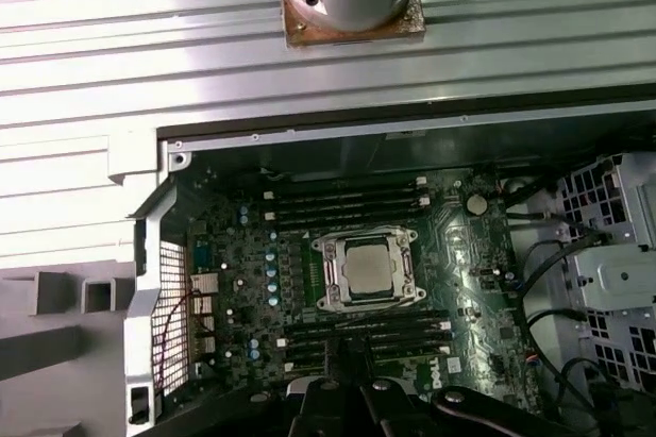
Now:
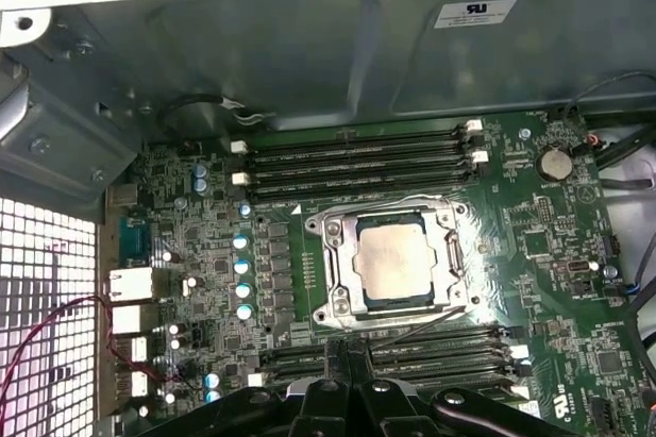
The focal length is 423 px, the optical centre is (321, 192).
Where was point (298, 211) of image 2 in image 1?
[307, 236]
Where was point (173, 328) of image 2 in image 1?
[229, 311]
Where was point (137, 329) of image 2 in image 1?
[208, 311]
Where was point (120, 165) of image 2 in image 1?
[200, 211]
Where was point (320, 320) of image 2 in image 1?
[321, 306]
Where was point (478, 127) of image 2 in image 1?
[424, 181]
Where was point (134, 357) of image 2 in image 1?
[206, 329]
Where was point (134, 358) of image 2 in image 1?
[206, 329]
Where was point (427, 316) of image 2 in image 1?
[390, 304]
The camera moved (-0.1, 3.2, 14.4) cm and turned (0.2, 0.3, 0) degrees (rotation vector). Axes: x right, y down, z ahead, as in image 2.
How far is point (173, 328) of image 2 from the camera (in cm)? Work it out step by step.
In image 1: (229, 311)
Lens distortion: small
Corrected for the turn = (229, 311) rotated by (-0.2, -0.3, 0) degrees = (227, 313)
Parallax in x = 227 - 173 = 54 px
Pixels from centre = 227 - 321 = -94 px
Depth = (focal length * move right - pixels from centre * move ahead) / parallax = (423 * (-0.1) - (-94) * 14.4) / 54 = (-42.3 - (-1353.6)) / 54 = 1311.3 / 54 = 24.3 cm
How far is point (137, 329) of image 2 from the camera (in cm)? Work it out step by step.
In image 1: (208, 311)
Lens distortion: small
Corrected for the turn = (208, 311) rotated by (-0.2, -0.3, 0) degrees = (206, 313)
Parallax in x = 206 - 137 = 69 px
Pixels from centre = 206 - 321 = -115 px
Depth = (focal length * move right - pixels from centre * move ahead) / parallax = (423 * (-0.1) - (-115) * 14.4) / 69 = (-42.3 - (-1656)) / 69 = 1613.7 / 69 = 23.4 cm
